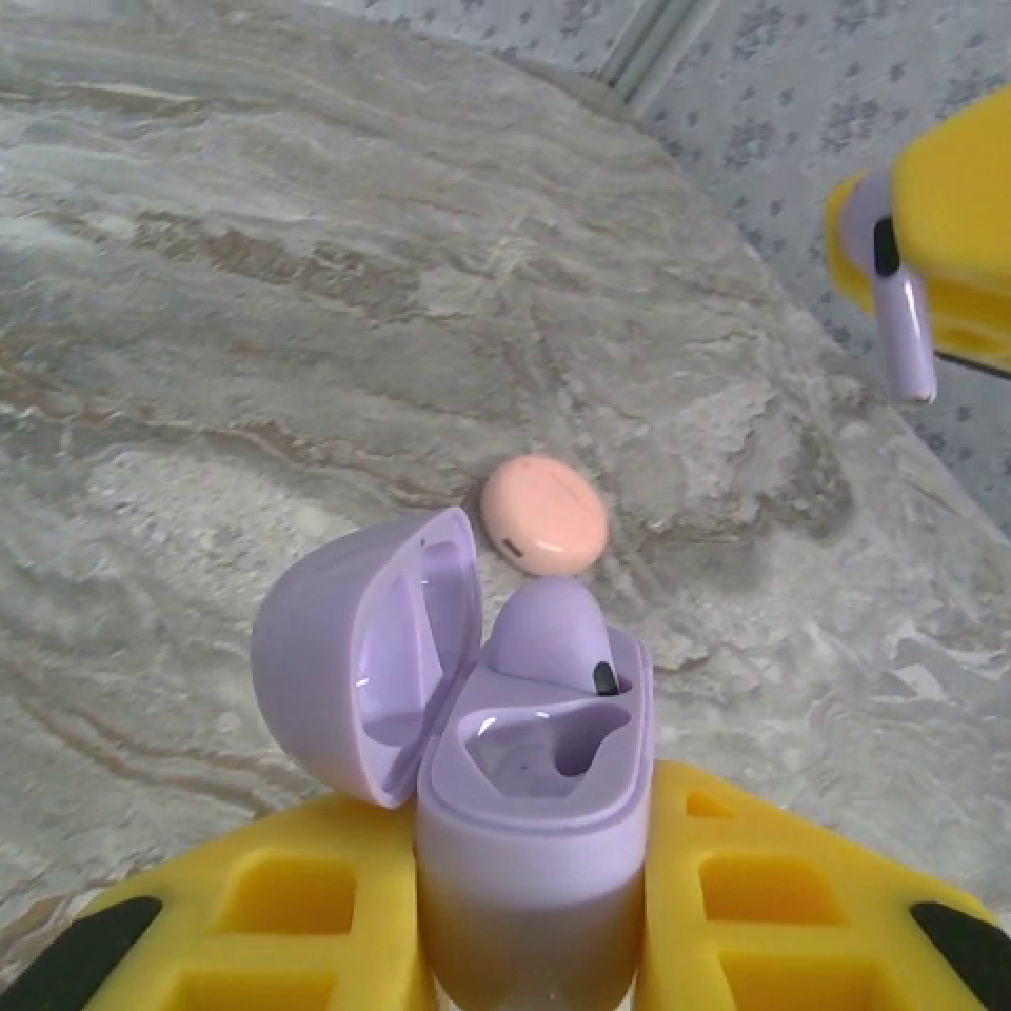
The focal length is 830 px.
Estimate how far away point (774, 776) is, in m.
0.307
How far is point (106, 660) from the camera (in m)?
0.205
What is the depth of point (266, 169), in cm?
36.5
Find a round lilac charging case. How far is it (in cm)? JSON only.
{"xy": [521, 736], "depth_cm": 8.0}
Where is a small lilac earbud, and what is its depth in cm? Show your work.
Position in the image: (868, 232)
Endpoints: (857, 186), (926, 400)
Apparent size = √((926 - 857)² + (400 - 186)²) = 225 px
True size ≈ 3.1 cm
Depth = focal length × true size / apparent size = 830 × 3.1 / 225 = 11.4 cm
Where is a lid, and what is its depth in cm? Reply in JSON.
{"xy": [390, 651], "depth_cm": 7.7}
